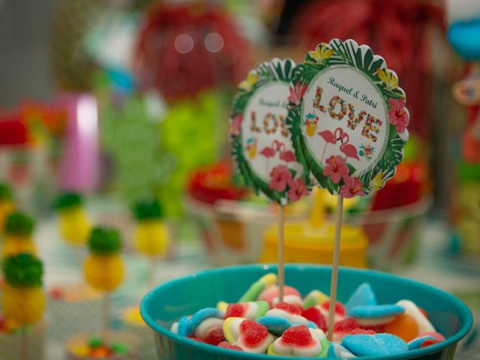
**Question:** In three-dimensional space, how far apart are the wooden skewer stick seen at (x=334, y=268) and the pineapple shaped ornament seen at (x=104, y=259)?
A. 16 cm B. 26 cm
**Answer:** A

**Question:** Compute the norm of the vector from the blue gummy candy seen at (x=374, y=345) to the spot at pixel (x=318, y=77).
A. 41 cm B. 23 cm C. 75 cm D. 13 cm
**Answer:** D

**Question:** What's the camera's distance to the blue gummy candy seen at (x=374, y=345)?
A. 97 cm B. 44 cm C. 30 cm D. 65 cm
**Answer:** B

**Question:** Which of the pineapple shaped ornament seen at (x=104, y=259) or the wooden skewer stick seen at (x=334, y=268) is the shorter distance from the camera?
A. the pineapple shaped ornament B. the wooden skewer stick
**Answer:** B

